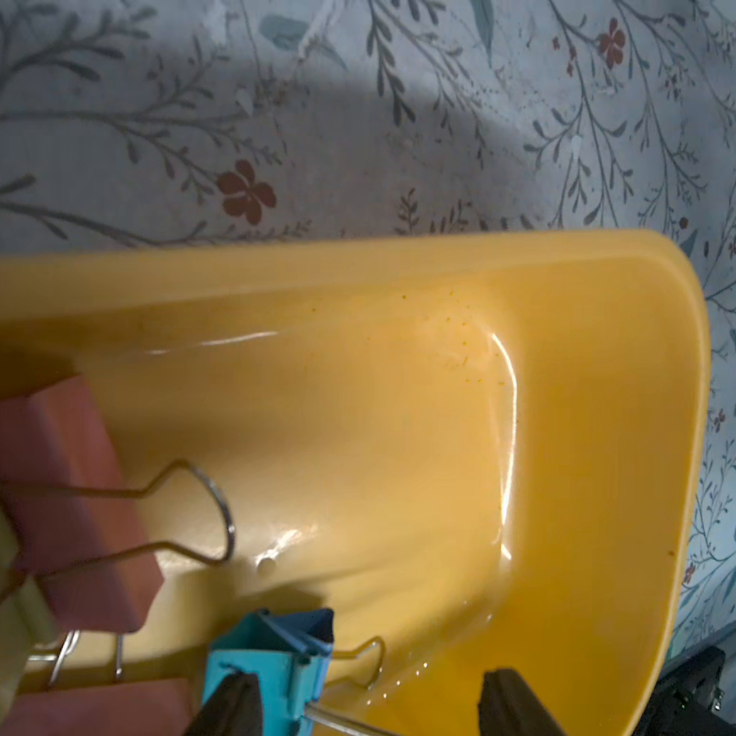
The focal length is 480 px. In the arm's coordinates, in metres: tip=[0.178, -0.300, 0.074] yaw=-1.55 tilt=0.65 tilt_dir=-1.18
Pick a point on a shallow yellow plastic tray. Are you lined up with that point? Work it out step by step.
Shallow yellow plastic tray: pixel (438, 405)
Where the gripper would land, going straight down: (252, 567)
Offset right in the picture ≈ 0.070 m
Offset up in the picture ≈ 0.038 m
Picture right, in the arm's axes = (cos(yaw), sin(yaw)) = (cos(-1.55), sin(-1.55)) = (0.021, -1.000)
Picture up, in the arm's axes = (-sin(yaw), cos(yaw)) = (1.000, 0.021)
Move = offset right × picture right + offset up × picture up = 0.070 × (0.021, -1.000) + 0.038 × (1.000, 0.021) = (0.039, -0.069) m
Goal = tip + move = (0.178, -0.300) + (0.039, -0.069) = (0.217, -0.369) m
Distance to move = √(0.039² + (-0.069)²) = 0.079 m
Lined up (within 0.02 m)? 0.079 ≥ 0.02, so no
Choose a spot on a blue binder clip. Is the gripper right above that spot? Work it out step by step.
Blue binder clip: pixel (277, 648)
Where the gripper would land, going straight down: (252, 567)
Offset right in the picture ≈ -0.002 m
Offset up in the picture ≈ -0.012 m
Picture right, in the arm's axes = (cos(yaw), sin(yaw)) = (cos(-1.55), sin(-1.55)) = (0.021, -1.000)
Picture up, in the arm's axes = (-sin(yaw), cos(yaw)) = (1.000, 0.021)
Move = offset right × picture right + offset up × picture up = -0.002 × (0.021, -1.000) + (-0.012) × (1.000, 0.021) = (-0.012, 0.002) m
Goal = tip + move = (0.178, -0.300) + (-0.012, 0.002) = (0.166, -0.298) m
Distance to move = √((-0.012)² + 0.002²) = 0.012 m
Lined up (within 0.02 m)? 0.012 < 0.02, so yes
